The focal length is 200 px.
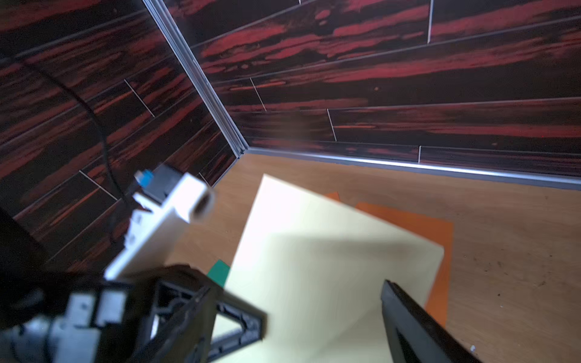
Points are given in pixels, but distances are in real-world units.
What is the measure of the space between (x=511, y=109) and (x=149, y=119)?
892mm

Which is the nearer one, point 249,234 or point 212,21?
point 249,234

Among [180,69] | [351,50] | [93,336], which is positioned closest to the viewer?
[93,336]

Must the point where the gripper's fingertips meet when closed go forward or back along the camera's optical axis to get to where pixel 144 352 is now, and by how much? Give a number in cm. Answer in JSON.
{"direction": "back", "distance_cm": 3.6}

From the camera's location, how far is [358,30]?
39.5 centimetres

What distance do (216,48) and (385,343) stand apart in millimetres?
721

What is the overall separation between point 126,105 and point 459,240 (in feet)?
2.856

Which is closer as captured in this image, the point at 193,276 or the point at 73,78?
the point at 193,276

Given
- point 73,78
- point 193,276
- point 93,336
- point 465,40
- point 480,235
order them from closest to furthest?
point 93,336 < point 193,276 < point 465,40 < point 480,235 < point 73,78

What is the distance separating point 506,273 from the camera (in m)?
0.320

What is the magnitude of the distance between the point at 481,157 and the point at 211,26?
2.435 ft

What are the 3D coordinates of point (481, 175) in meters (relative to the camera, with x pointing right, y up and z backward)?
(0.408, 0.009, -0.442)

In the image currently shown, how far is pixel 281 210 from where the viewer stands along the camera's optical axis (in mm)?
158

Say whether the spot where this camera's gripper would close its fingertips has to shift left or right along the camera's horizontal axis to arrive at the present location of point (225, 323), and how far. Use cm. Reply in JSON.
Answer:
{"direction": "left", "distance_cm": 5.1}

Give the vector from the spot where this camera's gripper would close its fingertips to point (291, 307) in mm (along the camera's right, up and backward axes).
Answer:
(-3, -36, -53)

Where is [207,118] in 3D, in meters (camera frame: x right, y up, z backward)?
(-0.337, 0.224, -0.790)

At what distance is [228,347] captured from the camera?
143mm

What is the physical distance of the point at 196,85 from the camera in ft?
2.385

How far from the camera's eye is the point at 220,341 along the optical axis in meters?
0.143

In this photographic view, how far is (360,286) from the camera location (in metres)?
0.130

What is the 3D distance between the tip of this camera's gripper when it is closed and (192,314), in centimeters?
4.3

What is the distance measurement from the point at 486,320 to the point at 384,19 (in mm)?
478

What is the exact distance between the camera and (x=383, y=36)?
38.3cm

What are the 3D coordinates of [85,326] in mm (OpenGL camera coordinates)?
(-123, -80, -119)

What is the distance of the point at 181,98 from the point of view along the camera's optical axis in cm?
70.2

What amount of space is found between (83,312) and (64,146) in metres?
0.597

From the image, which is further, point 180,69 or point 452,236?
point 180,69
